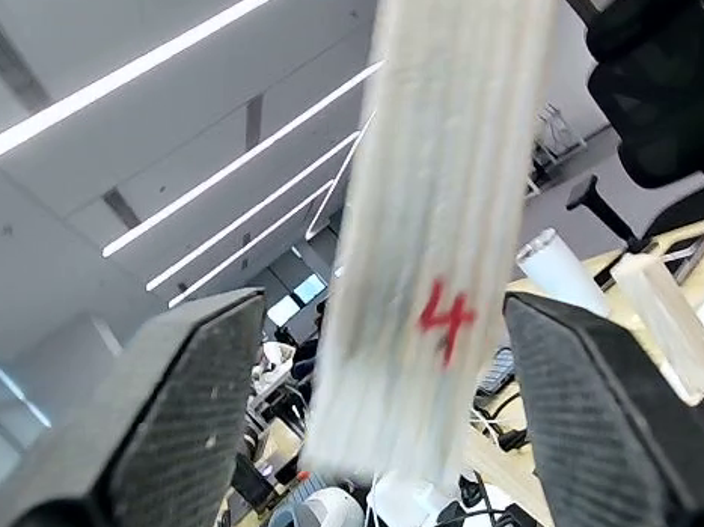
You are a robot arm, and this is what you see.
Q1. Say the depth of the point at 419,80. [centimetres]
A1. 10.0 cm, roughly.

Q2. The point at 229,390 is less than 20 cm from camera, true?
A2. Yes

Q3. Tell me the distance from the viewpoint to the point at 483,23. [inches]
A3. Estimated at 4.0 in.

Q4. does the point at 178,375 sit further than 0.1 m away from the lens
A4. No

